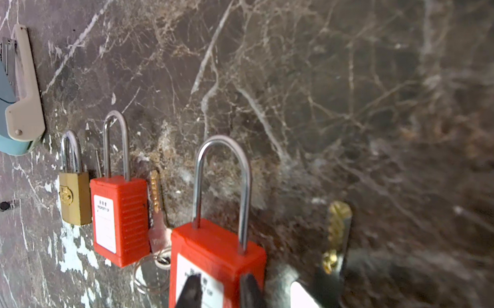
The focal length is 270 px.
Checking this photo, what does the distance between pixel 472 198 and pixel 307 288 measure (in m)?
0.058

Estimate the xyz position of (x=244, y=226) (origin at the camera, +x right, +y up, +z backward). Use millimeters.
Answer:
(-2, -26, -108)

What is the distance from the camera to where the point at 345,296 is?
3.79 inches

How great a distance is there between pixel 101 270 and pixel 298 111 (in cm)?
21.0

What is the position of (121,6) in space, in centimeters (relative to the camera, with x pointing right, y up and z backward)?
(-8.4, 9.2, -16.5)

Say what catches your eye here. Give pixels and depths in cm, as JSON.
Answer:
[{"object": "red padlock", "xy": [210, 247], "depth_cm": 10.8}, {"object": "marble table", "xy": [377, 62], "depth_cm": 8.3}, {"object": "brass-bladed key", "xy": [337, 228], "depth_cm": 9.5}]

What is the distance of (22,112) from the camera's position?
0.266m

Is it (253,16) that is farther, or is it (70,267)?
(70,267)

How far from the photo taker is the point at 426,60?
0.076 meters

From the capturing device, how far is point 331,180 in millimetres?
95

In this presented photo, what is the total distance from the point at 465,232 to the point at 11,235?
0.609 meters

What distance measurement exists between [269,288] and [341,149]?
6.2 cm

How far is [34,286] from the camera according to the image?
14.23 inches

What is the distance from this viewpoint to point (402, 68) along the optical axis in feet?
0.261

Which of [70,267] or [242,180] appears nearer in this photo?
[242,180]

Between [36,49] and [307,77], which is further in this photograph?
[36,49]

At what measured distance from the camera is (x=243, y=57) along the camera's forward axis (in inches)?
4.38

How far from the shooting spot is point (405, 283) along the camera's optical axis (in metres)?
0.085
